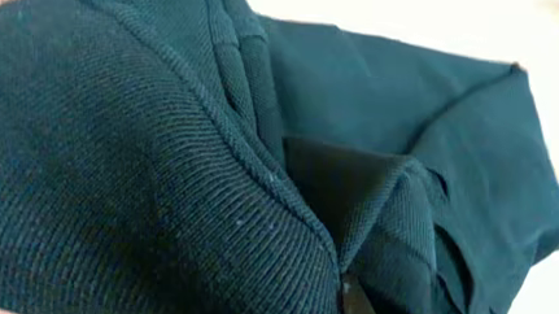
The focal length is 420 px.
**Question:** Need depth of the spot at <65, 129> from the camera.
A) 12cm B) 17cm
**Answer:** A

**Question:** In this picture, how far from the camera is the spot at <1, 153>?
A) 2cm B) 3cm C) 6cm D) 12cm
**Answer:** D

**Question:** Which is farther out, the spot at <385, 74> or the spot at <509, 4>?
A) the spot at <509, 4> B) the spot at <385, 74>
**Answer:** A

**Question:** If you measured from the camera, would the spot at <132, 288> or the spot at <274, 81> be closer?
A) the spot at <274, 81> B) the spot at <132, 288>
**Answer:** B

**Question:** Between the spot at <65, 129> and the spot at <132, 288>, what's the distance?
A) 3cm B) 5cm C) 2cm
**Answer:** B

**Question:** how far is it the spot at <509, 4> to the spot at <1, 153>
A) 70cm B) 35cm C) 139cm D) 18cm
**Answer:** B

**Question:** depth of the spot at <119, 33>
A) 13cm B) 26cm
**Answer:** A

